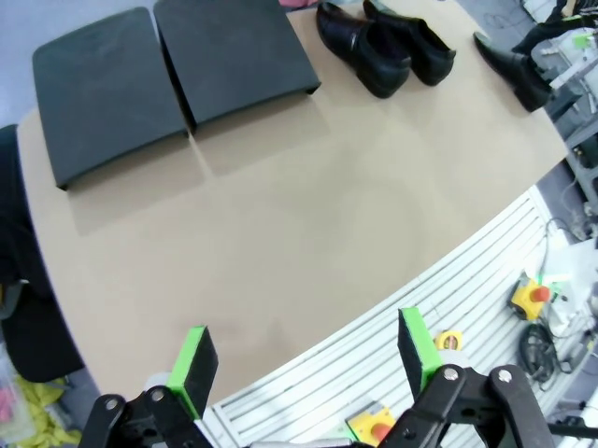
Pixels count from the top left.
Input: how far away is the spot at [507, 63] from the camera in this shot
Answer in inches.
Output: 27.6 inches
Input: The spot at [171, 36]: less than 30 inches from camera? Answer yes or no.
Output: yes
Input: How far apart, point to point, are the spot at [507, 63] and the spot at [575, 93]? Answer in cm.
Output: 177.7 centimeters
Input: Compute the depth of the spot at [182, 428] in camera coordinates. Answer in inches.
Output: 3.6 inches
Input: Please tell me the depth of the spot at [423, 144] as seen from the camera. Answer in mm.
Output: 611 millimeters
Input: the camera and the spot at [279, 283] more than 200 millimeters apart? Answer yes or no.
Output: yes
